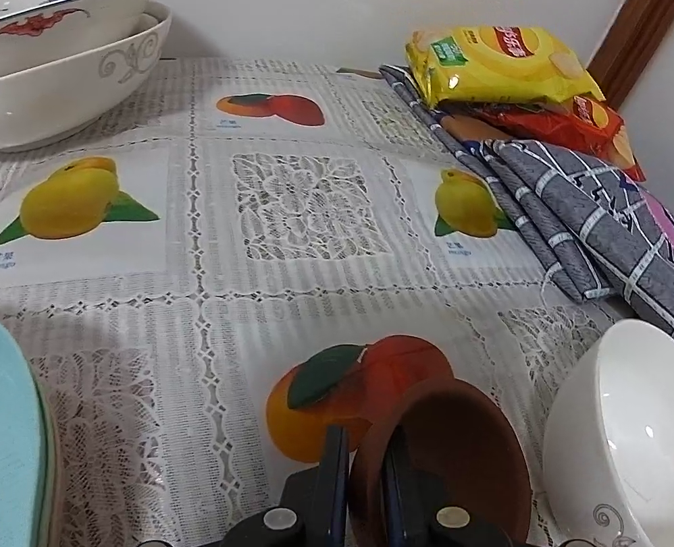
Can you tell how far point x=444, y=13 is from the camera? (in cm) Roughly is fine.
40 cm.
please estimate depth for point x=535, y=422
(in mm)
173 mm.
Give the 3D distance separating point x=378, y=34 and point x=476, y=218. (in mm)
270 mm.
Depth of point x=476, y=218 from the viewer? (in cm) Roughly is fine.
27 cm.
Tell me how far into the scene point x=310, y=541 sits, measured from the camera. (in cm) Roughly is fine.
7 cm.
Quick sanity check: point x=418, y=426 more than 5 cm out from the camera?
Yes.
